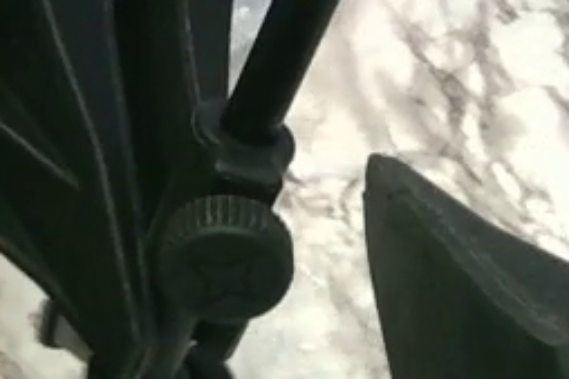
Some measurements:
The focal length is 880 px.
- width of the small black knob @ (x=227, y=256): 2.1 centimetres
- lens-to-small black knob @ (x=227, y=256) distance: 13.5 centimetres
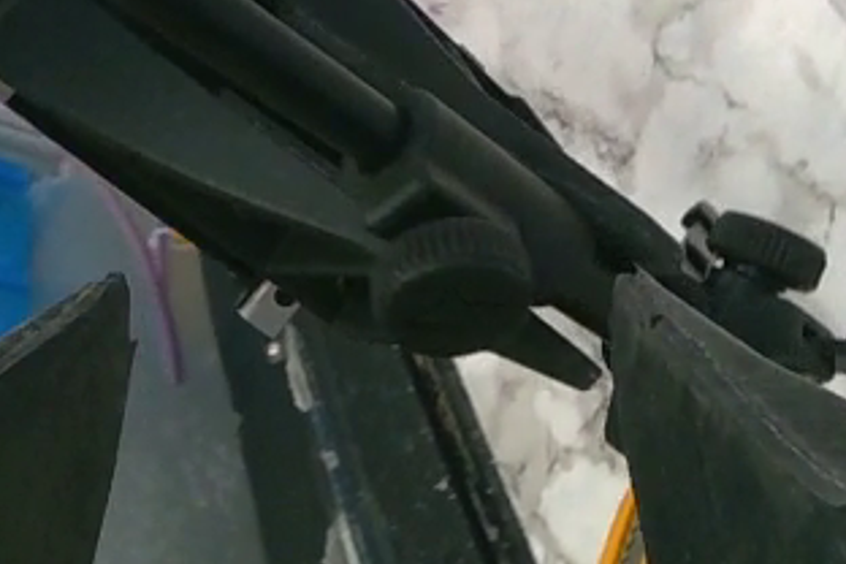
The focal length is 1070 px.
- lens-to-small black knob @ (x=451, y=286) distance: 13.9 centimetres
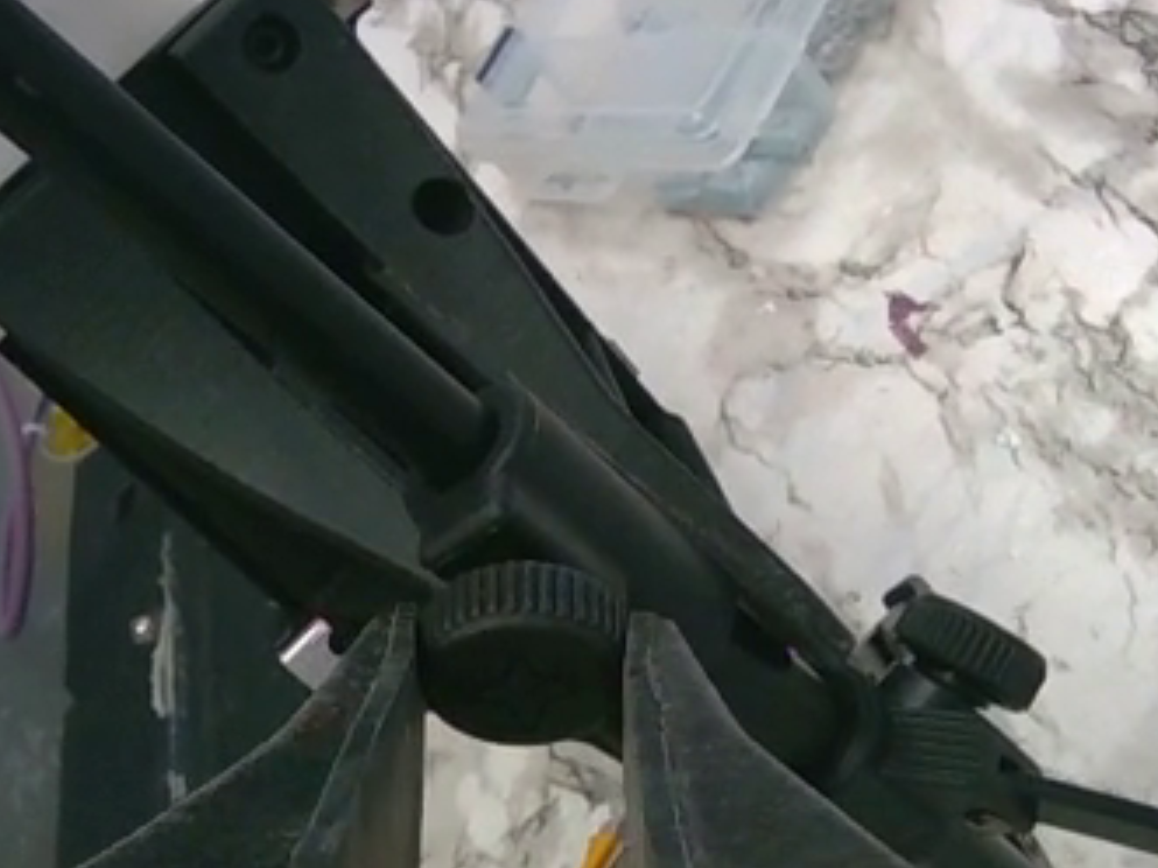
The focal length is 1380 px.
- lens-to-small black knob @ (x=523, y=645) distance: 13.4 centimetres
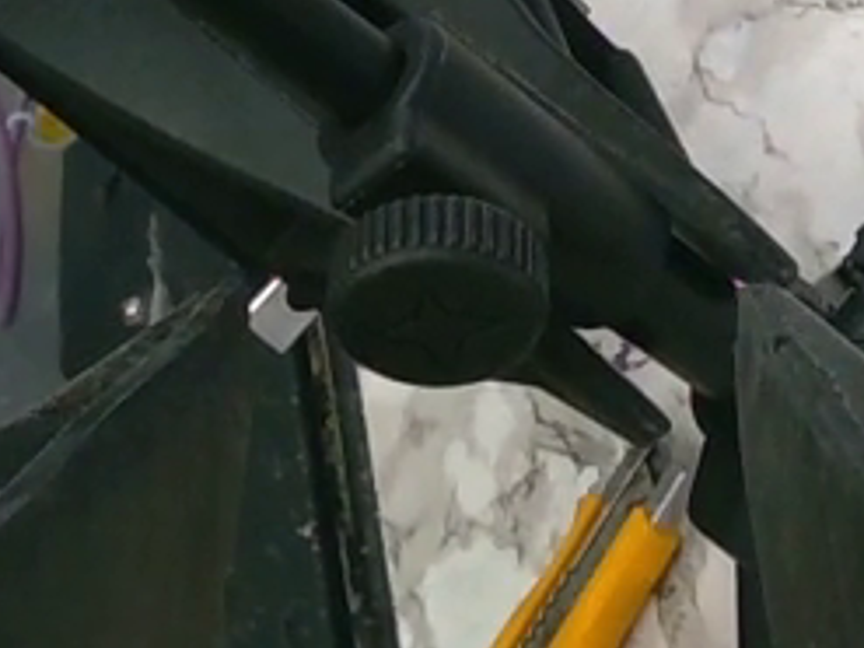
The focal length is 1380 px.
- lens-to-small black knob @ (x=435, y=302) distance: 13.0 centimetres
